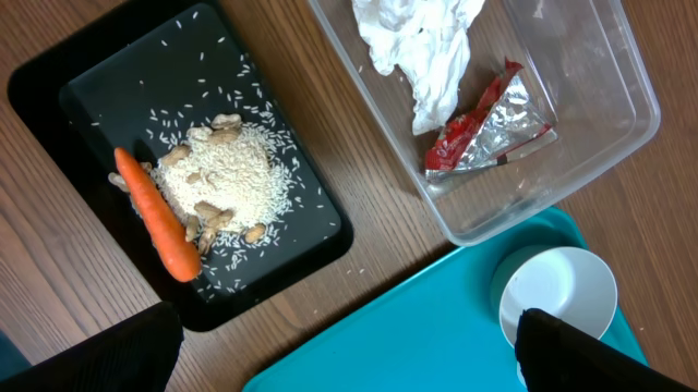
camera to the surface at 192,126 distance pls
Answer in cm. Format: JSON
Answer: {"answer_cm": 32.7}
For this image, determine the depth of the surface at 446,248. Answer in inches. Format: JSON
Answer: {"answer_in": 14.7}
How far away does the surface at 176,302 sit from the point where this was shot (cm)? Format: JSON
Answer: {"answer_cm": 33.2}
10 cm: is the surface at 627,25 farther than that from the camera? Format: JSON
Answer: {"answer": true}
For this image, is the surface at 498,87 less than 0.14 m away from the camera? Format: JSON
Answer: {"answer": false}
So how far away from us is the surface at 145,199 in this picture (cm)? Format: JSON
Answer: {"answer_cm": 31.7}
